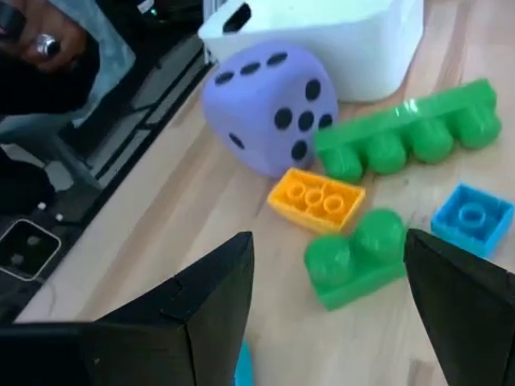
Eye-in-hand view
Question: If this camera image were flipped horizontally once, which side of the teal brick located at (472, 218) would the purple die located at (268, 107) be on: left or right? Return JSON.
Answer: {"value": "right"}

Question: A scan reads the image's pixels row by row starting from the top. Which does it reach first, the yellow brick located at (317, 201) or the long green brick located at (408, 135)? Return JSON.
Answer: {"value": "the long green brick"}

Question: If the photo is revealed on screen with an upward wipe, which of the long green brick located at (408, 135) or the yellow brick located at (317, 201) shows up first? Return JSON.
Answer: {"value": "the yellow brick"}

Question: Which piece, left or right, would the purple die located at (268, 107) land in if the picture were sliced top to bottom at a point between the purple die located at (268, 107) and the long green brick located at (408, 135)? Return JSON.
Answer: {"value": "left"}

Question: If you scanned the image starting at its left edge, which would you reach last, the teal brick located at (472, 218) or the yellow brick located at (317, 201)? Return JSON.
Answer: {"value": "the teal brick"}

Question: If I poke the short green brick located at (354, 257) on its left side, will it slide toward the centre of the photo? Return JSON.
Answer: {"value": "no"}

